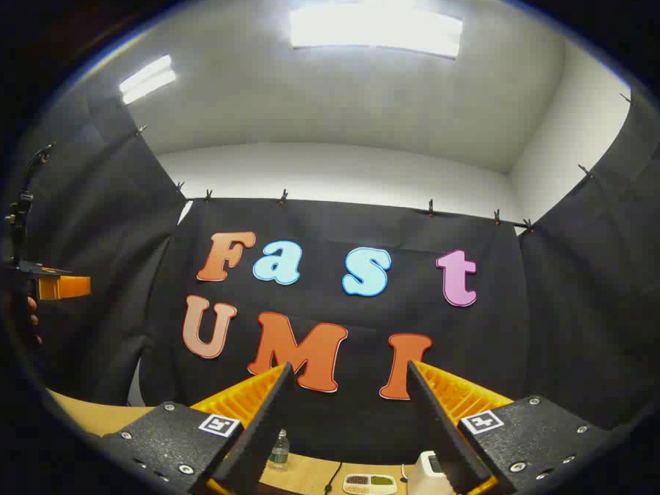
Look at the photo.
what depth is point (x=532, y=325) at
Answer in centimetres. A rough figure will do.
It's about 66 centimetres away.
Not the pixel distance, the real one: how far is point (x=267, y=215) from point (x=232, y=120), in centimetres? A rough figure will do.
It's about 204 centimetres.
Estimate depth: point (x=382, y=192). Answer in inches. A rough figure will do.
About 82 inches from the camera.
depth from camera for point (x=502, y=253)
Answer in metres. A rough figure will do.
Depth: 0.90 metres.
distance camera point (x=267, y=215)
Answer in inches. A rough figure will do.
Roughly 49 inches from the viewpoint.
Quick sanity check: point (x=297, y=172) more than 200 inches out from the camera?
No.
